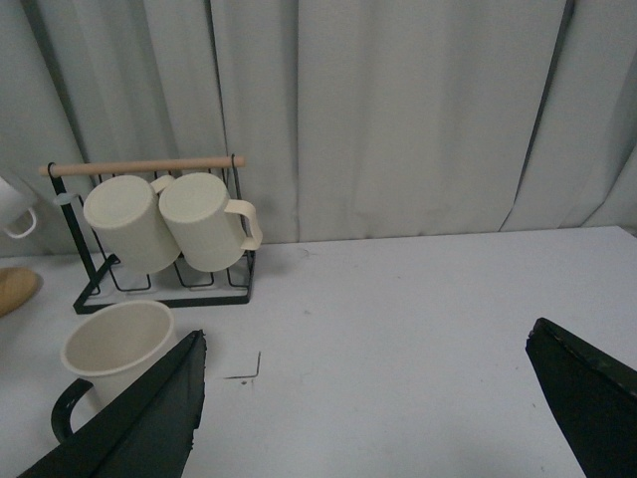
[request] Is the cup located at (200, 213) beyond where the jaws end up after a 10 centimetres advance along their pointing direction?
[reply] Yes.
[request] How far must the arm move sideways so the gripper is aligned with the cup located at (200, 213)? (Unit: centimeters)
[reply] 13.3 centimetres left.
